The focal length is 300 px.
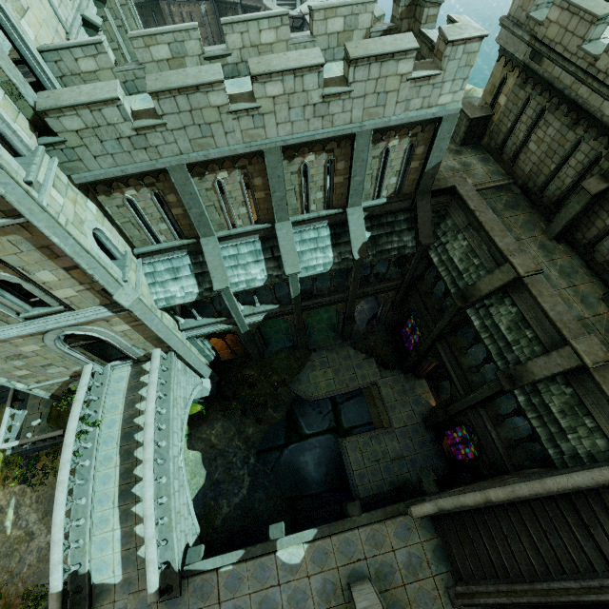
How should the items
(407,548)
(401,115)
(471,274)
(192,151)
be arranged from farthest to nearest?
1. (471,274)
2. (407,548)
3. (401,115)
4. (192,151)

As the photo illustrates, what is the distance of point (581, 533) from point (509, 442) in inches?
145

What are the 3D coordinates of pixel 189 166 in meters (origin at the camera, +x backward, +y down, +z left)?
(-10.22, -4.61, 3.85)

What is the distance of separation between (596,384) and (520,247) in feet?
17.5

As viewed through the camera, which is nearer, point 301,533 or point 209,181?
point 209,181

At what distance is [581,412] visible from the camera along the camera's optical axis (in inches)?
389

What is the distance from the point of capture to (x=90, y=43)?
9.52 m

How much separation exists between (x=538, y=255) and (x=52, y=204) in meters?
17.1

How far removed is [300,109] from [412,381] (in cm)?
1738

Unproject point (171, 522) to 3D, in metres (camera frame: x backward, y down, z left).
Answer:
(-11.41, 8.18, 4.97)

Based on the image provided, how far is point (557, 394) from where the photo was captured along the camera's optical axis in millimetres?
10422

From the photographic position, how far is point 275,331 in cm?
2252

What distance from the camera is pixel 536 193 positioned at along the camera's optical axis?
532 inches

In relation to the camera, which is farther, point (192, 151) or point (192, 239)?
point (192, 239)

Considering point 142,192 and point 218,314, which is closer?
point 142,192

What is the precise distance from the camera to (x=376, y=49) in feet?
28.1

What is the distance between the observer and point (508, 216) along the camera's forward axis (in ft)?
44.7

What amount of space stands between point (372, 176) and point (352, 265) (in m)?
4.17

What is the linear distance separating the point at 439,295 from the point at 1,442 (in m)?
26.3

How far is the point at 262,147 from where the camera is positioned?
394 inches

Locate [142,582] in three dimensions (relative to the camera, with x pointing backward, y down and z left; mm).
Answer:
(-11062, 10112, 5894)

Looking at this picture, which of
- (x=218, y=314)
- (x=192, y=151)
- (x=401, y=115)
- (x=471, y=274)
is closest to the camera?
(x=192, y=151)

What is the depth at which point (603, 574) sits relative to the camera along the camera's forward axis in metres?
8.72
